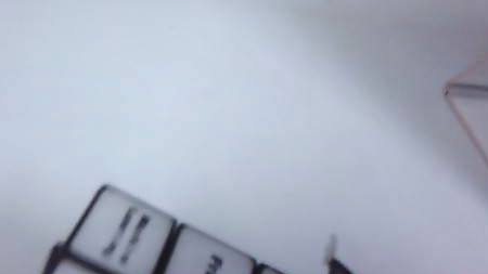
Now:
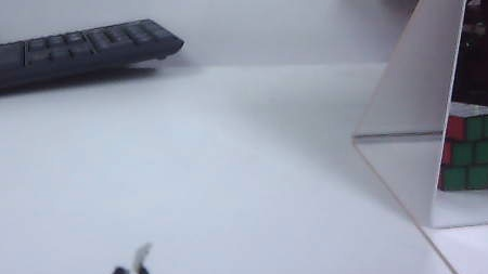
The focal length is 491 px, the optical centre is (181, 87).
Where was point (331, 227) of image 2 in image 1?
[427, 246]
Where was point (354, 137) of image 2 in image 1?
[448, 85]
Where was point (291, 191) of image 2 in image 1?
[364, 166]
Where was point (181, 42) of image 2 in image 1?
out of view
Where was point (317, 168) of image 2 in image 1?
[399, 129]
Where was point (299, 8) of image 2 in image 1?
out of view
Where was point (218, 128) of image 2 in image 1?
[256, 36]
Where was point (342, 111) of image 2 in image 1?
[425, 36]
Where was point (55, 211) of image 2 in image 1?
out of view
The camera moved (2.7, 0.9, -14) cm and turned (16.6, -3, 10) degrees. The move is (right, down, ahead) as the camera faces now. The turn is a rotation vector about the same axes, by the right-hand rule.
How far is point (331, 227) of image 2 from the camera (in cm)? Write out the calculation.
Match in image 1: (427, 246)
Lens distortion: small
Corrected for the turn = (427, 246) rotated by (-16.6, 3, -10) degrees = (540, 373)
Disparity in x = 540 - 331 = 209 px
Pixels from centre = 540 - 181 = 359 px
Depth = (focal length × move right - pixels from centre × move ahead) / disparity = (491 × 2.7 - 359 × (-14)) / 209 = (1325.7 - (-5026)) / 209 = 6351.7 / 209 = 30.4 cm
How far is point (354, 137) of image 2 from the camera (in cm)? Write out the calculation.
Match in image 1: (448, 85)
Lens distortion: small
Corrected for the turn = (448, 85) rotated by (-16.6, 3, -10) degrees = (499, 180)
Disparity in x = 499 - 354 = 145 px
Pixels from centre = 499 - 181 = 318 px
Depth = (focal length × move right - pixels from centre × move ahead) / disparity = (491 × 2.7 - 318 × (-14)) / 145 = (1325.7 - (-4452)) / 145 = 5777.7 / 145 = 39.8 cm
